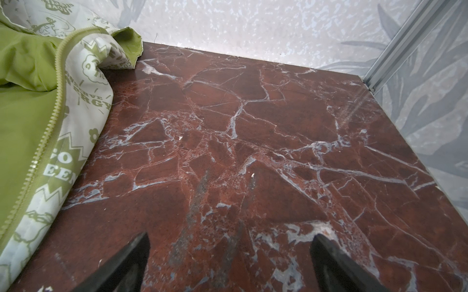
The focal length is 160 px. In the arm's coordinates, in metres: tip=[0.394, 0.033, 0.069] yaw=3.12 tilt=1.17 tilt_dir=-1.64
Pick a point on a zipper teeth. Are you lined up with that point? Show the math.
Zipper teeth: pixel (34, 163)
Where the gripper would land if lowered straight down: (219, 259)
Gap right in the picture ≈ -0.160 m
Gap up in the picture ≈ 0.060 m
Picture right, in the arm's axes = (cos(yaw), sin(yaw)) = (cos(3.12), sin(3.12)) = (-1.000, 0.022)
Picture up, in the arm's axes = (-sin(yaw), cos(yaw)) = (-0.022, -1.000)
Move = gap right × picture right + gap up × picture up = -0.160 × (-1.000, 0.022) + 0.060 × (-0.022, -1.000) = (0.159, -0.064) m
Target = tip + move = (0.394, 0.033) + (0.159, -0.064) = (0.553, -0.031) m
Length of the move = √(0.159² + (-0.064)²) = 0.171 m
Lined up (within 0.02 m)? 0.171 ≥ 0.02, so no
